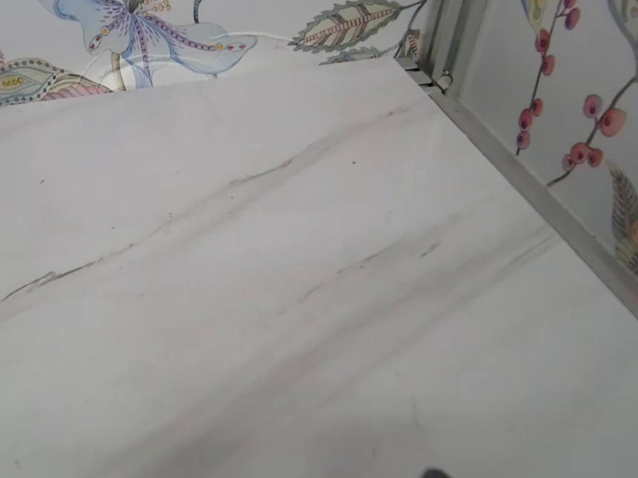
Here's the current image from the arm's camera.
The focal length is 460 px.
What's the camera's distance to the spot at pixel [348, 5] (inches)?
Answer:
18.2in.
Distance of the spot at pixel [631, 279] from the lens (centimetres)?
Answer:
35.8cm.
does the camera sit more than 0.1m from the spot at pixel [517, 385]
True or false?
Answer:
True.
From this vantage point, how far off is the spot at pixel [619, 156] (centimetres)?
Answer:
36.0cm.
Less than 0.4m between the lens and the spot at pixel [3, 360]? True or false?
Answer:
True.
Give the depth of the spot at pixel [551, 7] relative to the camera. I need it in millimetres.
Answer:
397mm.
